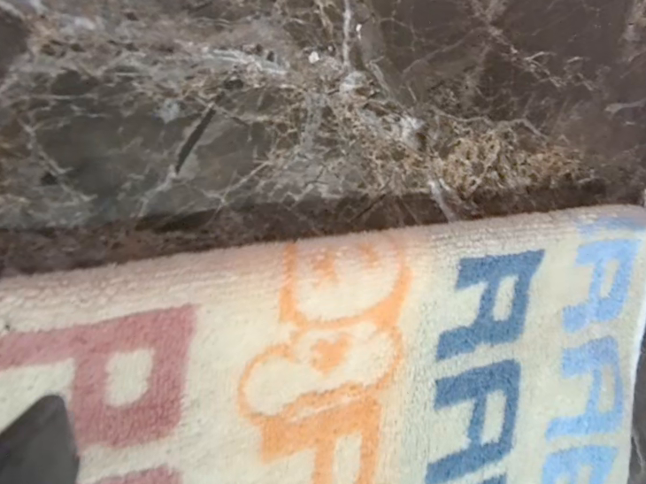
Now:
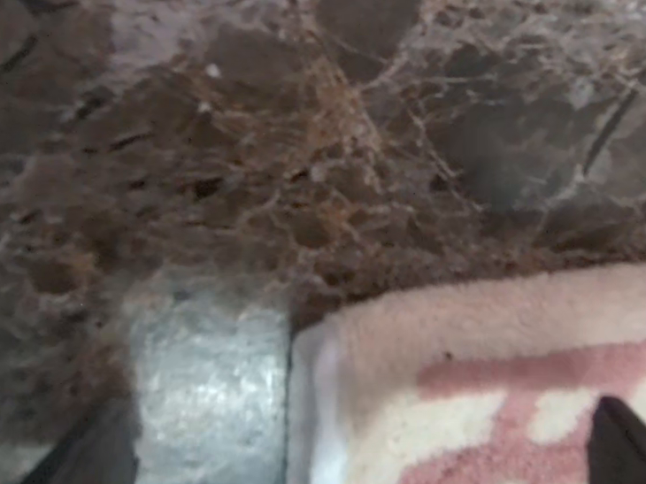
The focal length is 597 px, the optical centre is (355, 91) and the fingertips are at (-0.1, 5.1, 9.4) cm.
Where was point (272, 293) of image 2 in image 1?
out of view
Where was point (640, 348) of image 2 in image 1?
[181, 311]
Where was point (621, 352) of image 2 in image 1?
[166, 316]
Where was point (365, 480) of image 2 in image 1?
out of view
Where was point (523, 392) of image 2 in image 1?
[90, 359]
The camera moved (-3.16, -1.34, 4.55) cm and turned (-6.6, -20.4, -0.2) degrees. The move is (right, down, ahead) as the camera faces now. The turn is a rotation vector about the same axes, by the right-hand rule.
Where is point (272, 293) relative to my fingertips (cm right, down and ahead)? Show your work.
In image 1: out of view, so can't triangulate
Estimated depth: about 10.0 cm
Right of the camera: about -1.4 cm
Down from the camera: about 3.2 cm
From the fingertips = (right, down, depth) - fingertips = (-1.4, 3.2, 10.0) - (-0.1, 5.1, 9.4) = (-1.3, -1.9, 0.6) cm
Between the fingers? maybe
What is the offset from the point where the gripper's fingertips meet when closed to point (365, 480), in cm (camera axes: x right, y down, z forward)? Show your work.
In image 1: out of view, so can't triangulate
Estimated depth: about 10.0 cm
Right of the camera: about 0.2 cm
Down from the camera: about 6.1 cm
From the fingertips = (right, down, depth) - fingertips = (0.2, 6.1, 10.0) - (-0.1, 5.1, 9.4) = (0.3, 1.0, 0.6) cm
Between the fingers? maybe
